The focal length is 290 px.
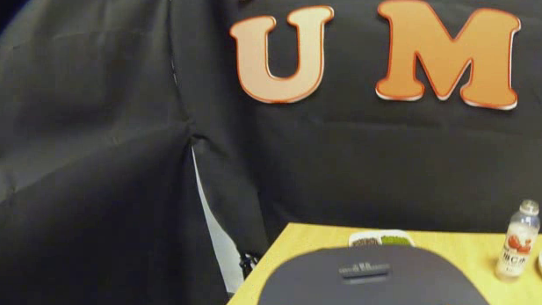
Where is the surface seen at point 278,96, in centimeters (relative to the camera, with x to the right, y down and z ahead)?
(1.5, -17.4, 76.5)

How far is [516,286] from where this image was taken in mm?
317

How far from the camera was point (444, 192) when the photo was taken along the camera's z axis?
612 millimetres

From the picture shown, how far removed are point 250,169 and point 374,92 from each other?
0.494 meters

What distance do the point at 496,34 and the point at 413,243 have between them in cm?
63.3

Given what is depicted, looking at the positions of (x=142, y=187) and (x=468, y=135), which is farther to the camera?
(x=142, y=187)

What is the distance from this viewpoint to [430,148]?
60.6cm

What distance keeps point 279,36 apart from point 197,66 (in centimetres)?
30.2

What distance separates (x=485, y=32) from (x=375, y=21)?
26.9cm

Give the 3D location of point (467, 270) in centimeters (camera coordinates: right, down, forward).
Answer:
(38.5, 26.7, 41.5)

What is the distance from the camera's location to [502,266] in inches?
13.57

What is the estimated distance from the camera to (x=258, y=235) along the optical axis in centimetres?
102.4

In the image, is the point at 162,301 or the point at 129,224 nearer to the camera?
the point at 129,224

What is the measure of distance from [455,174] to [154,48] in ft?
3.263

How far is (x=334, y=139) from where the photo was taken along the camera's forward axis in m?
0.724

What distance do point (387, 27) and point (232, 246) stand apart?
99.1 centimetres

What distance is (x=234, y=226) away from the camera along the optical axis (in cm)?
101.4

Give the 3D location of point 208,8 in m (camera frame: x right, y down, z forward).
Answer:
(-0.254, -0.545, 0.824)

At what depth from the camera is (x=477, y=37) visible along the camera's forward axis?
1.592 ft

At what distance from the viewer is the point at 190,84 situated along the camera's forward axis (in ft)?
2.914

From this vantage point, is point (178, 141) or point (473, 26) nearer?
point (473, 26)
